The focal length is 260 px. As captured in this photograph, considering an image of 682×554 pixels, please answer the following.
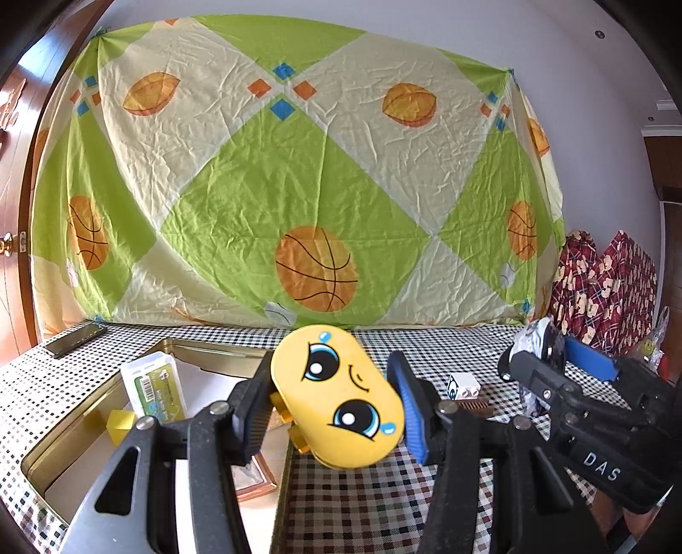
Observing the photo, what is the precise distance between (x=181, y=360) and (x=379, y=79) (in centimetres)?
64.2

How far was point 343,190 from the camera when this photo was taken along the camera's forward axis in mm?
452

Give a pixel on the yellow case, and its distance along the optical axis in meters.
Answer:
[336,396], 0.090 meters

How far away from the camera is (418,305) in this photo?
53.3cm

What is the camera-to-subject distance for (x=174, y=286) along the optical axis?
0.446 meters

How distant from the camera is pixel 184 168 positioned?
0.383 metres

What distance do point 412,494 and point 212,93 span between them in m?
0.659

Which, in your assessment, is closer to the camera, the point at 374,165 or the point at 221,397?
the point at 221,397

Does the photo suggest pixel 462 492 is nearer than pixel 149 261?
Yes

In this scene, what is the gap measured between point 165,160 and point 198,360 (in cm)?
36.8

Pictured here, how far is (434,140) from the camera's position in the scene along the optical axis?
46.6cm

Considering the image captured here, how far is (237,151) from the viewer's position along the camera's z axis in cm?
39.8

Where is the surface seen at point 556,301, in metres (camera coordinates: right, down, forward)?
(0.723, 0.031, 0.614)

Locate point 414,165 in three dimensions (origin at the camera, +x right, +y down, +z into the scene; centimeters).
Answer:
(16.6, -25.7, 46.9)

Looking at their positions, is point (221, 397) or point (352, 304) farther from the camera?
point (352, 304)

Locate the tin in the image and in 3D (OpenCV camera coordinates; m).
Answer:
[204, 352], at (-0.172, 0.081, 0.311)

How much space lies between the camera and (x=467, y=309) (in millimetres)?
556

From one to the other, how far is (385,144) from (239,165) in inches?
11.10

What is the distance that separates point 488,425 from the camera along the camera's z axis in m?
0.067
